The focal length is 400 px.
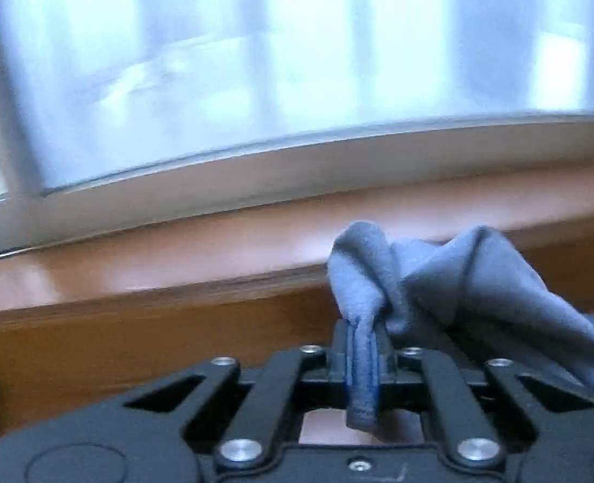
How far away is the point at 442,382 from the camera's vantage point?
0.269 ft

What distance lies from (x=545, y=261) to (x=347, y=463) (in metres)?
0.336

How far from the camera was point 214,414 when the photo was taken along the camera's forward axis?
81mm

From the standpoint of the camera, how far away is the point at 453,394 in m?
0.075

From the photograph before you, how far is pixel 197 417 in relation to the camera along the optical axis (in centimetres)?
7.3

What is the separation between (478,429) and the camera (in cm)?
6.0

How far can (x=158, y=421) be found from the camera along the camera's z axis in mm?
68

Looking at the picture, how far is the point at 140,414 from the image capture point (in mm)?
70

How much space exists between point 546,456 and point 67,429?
0.085 metres

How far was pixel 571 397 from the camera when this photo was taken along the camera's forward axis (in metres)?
0.067

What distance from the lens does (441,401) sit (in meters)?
0.073

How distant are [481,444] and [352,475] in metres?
0.022

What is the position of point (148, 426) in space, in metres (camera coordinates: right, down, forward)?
(-0.029, 0.034, 0.066)

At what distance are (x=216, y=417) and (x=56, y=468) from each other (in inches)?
1.50

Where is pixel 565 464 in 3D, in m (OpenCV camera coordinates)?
(0.041, 0.036, 0.046)

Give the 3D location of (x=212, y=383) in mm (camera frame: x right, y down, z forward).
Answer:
(-20, 32, 87)
